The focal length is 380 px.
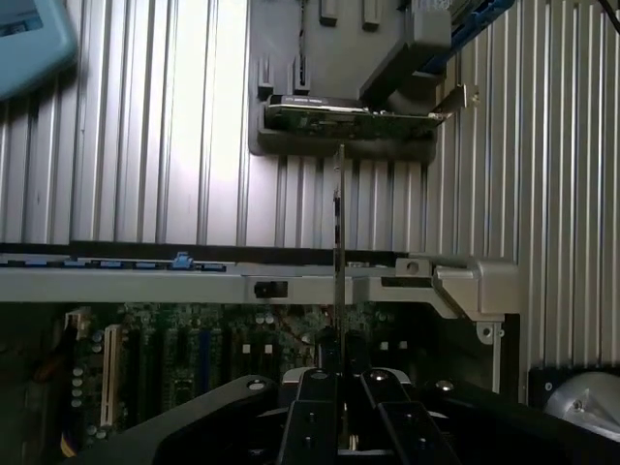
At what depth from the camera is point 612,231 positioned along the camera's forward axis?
0.473m

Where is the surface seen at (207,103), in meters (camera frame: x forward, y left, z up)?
(0.383, 0.102, 0.135)

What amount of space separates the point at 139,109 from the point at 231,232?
0.148 m

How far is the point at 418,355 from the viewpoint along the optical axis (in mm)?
386

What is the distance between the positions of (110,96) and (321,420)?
1.258 ft

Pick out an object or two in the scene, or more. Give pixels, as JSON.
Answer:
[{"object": "ram", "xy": [338, 222]}]

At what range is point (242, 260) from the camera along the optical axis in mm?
369

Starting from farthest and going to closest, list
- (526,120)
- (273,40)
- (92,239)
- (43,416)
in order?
(526,120) > (273,40) > (92,239) > (43,416)

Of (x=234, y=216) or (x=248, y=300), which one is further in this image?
(x=234, y=216)

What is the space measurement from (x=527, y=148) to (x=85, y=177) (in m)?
0.485

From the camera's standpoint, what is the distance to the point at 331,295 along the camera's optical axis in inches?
9.22

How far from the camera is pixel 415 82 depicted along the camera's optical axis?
0.386 metres

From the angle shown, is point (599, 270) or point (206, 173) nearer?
point (206, 173)

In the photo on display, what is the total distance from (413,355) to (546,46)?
0.409 meters

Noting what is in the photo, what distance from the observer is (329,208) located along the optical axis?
0.403 m

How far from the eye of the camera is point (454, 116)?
434 millimetres

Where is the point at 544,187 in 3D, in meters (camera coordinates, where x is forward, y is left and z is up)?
(0.456, -0.284, 0.060)

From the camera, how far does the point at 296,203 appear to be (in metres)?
0.397
